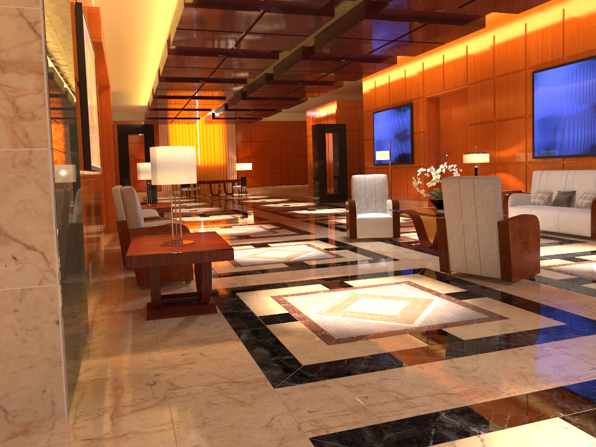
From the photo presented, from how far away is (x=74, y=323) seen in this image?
2728 mm

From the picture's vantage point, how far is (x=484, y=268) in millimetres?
4650

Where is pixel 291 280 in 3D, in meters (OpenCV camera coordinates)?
(-0.07, 0.75, 5.02)

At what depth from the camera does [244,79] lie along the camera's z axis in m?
13.0

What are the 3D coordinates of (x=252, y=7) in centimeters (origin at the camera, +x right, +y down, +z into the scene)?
(-63, -270, 715)

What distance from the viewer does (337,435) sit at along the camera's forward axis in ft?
6.78

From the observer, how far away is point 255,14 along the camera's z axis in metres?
7.28

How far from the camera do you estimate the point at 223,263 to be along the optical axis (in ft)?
19.8

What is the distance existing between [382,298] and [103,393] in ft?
7.73

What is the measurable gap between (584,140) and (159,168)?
6.62m

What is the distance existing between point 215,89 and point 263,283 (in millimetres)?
9847

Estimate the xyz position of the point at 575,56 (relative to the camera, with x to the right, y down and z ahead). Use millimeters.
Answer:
(4224, -2235, 7856)

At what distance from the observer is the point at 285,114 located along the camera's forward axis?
91.3 feet

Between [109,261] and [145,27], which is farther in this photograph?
[145,27]

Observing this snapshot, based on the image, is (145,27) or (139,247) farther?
(145,27)

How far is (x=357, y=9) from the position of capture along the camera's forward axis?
791 cm

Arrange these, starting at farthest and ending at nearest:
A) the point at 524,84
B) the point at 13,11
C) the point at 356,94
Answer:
the point at 356,94
the point at 524,84
the point at 13,11

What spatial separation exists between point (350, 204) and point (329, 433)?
18.1ft

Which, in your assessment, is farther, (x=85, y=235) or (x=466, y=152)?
(x=466, y=152)

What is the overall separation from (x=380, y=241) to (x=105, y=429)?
5.64 meters

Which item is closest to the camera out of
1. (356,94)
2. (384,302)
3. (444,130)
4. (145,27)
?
(384,302)

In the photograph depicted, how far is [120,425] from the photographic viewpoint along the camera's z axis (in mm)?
2211

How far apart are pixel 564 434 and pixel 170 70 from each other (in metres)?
10.4
